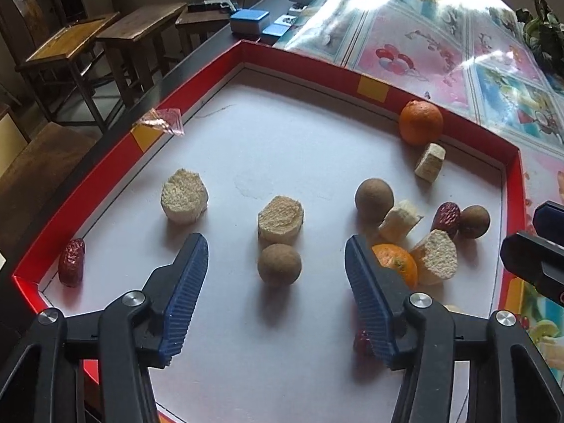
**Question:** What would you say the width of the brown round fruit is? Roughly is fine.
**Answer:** About 21mm, judging by the image.

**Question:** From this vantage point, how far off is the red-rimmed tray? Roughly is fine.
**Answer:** The camera is 170mm from the red-rimmed tray.

